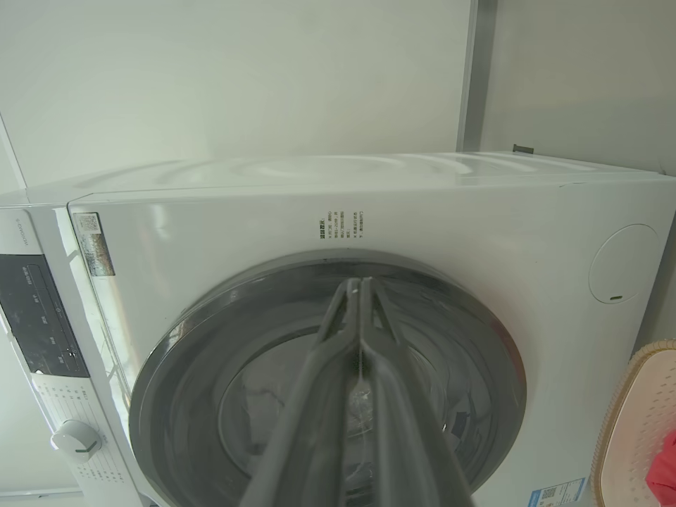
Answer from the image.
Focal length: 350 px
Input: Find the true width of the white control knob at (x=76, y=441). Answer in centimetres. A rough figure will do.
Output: 6 centimetres.
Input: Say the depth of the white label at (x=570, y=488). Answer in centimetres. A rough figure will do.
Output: 64 centimetres.
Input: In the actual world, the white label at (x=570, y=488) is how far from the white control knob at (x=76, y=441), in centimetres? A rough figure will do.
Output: 81 centimetres.
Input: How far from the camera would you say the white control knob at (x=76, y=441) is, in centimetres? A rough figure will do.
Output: 45 centimetres.
